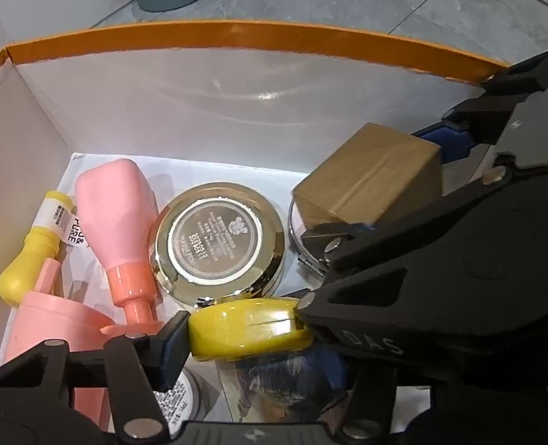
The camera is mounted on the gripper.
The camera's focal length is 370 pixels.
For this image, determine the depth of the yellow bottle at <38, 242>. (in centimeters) 19.5 cm.
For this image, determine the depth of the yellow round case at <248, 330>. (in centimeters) 12.3 cm.
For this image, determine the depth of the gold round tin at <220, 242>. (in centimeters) 19.2 cm.
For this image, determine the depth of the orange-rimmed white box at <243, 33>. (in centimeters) 15.6 cm.
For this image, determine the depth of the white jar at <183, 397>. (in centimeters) 15.2 cm.
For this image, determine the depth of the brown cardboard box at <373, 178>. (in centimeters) 15.1 cm.
